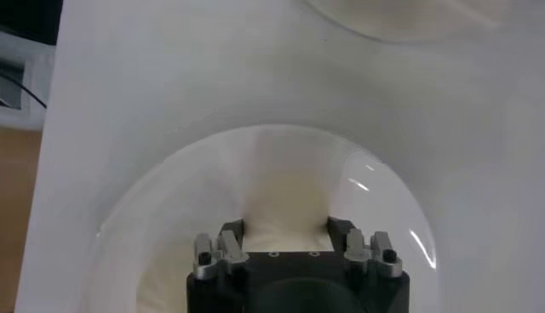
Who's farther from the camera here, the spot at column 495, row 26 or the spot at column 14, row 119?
Of the spot at column 495, row 26 and the spot at column 14, row 119, the one farther from the camera is the spot at column 14, row 119.
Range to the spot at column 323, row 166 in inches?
Along the camera's viewing axis, the spot at column 323, row 166 is 9.7 inches out.
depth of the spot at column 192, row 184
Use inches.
From the lens, the spot at column 192, row 184 is about 9.0 inches away.
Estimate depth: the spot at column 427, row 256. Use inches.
Relative to the camera, the spot at column 427, row 256 sits at a depth of 10.2 inches.
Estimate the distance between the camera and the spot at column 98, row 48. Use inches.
Along the camera's viewing axis, the spot at column 98, row 48 is 8.9 inches out.
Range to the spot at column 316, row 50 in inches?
The depth of the spot at column 316, row 50 is 10.2 inches.
